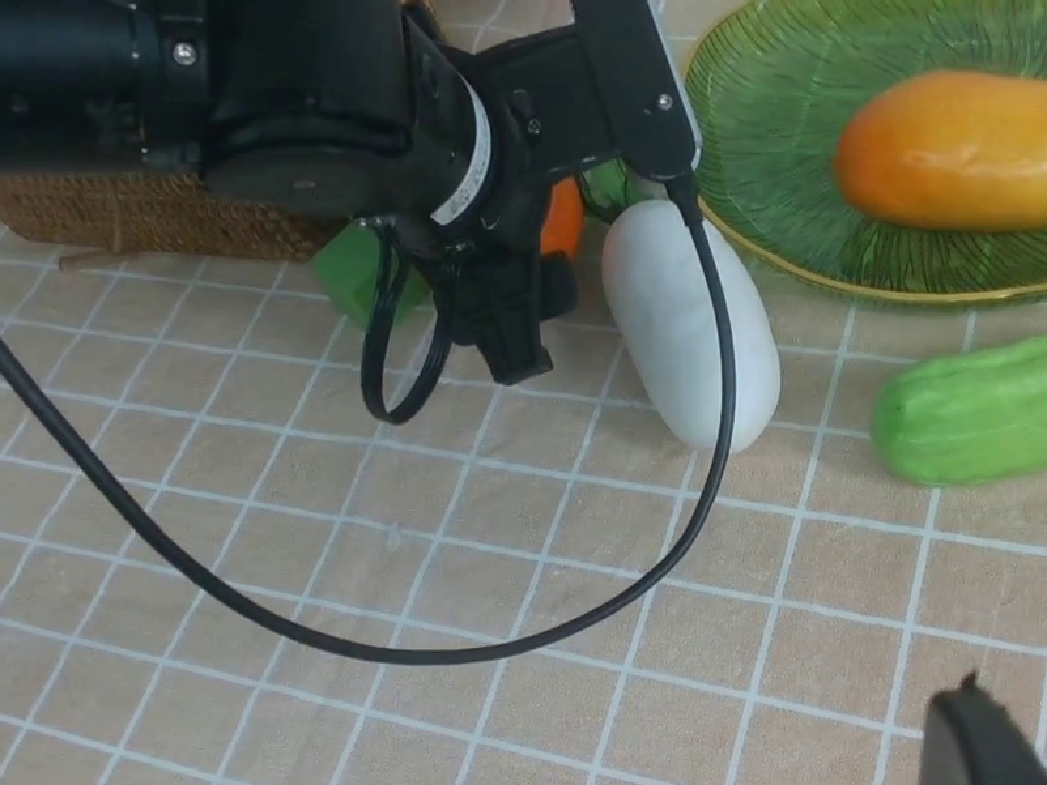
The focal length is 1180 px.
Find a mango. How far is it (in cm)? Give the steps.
Position in the image: (977, 152)
Edges: (984, 232), (996, 74)
Size in pixels = sqrt((996 - 984)**2 + (232 - 74)**2) = 158 px
Actual size ~ 6.1 cm
Distance = focal length * actual size / size in pixels = 1180 * 6.1 / 158 = 45.6 cm
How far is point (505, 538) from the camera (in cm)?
48.7
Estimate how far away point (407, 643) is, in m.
0.47
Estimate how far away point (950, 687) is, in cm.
41.2
